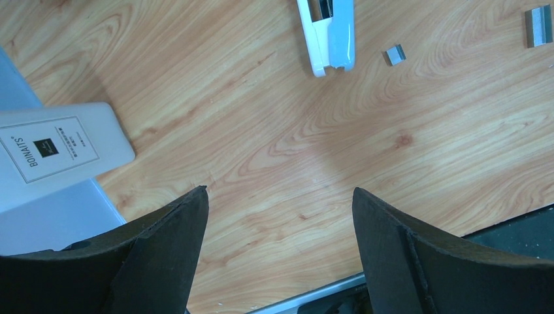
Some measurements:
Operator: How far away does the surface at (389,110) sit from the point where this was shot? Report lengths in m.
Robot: 0.265 metres
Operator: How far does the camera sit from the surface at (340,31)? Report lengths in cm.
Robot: 23.0 centimetres
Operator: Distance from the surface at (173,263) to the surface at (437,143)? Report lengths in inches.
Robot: 9.9 inches
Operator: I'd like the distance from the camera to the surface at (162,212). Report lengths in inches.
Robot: 4.1 inches
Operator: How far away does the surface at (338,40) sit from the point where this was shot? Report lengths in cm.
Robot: 23.2 centimetres
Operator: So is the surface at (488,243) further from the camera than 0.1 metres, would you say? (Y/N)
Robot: Y
